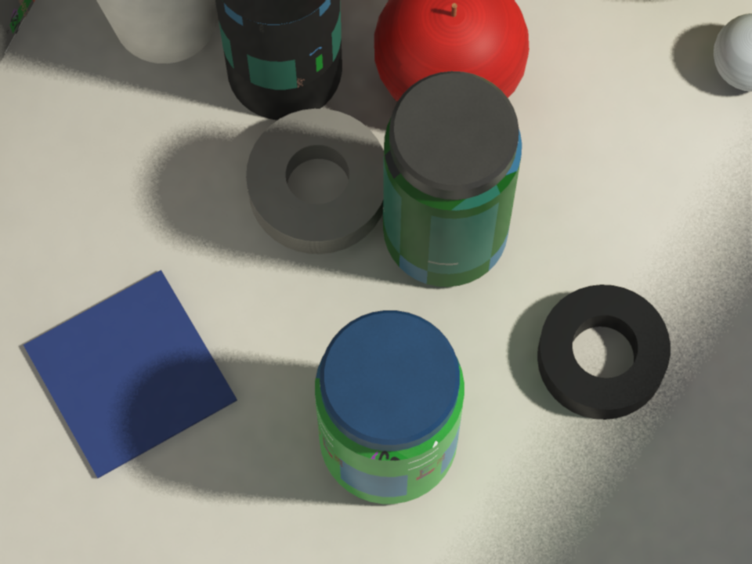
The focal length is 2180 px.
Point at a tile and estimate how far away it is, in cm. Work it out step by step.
Pixel: (129, 374)
Edges: (60, 411), (198, 334)
Size in pixels = √((198 - 60)² + (411 - 334)²) = 158 px
Real size ≈ 7.8 cm
Distance from the camera = focal length · real size / size in pixels = 2180 · 7.8 / 158 = 107.6 cm
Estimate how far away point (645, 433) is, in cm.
106.7
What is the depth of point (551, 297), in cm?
108.9
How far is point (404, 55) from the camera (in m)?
1.065
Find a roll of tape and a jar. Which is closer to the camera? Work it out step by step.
Roll of tape: pixel (620, 318), depth ≈ 106.6 cm
Jar: pixel (388, 406), depth ≈ 95.5 cm
Depths: 95.5 < 106.6
Closer to the camera: jar
